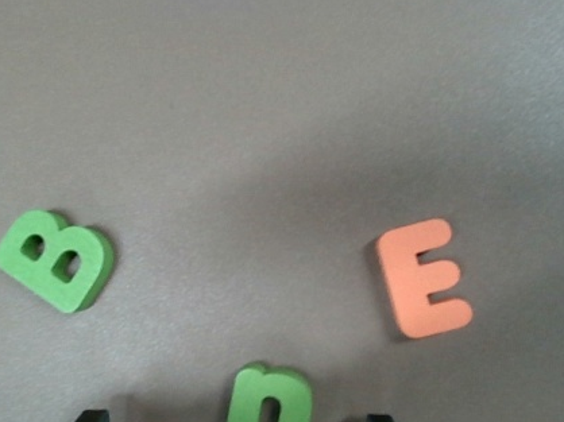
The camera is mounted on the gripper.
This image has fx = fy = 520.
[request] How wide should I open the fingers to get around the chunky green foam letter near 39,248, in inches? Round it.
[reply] 1 in.
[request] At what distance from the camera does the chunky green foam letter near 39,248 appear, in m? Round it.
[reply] 0.16 m.
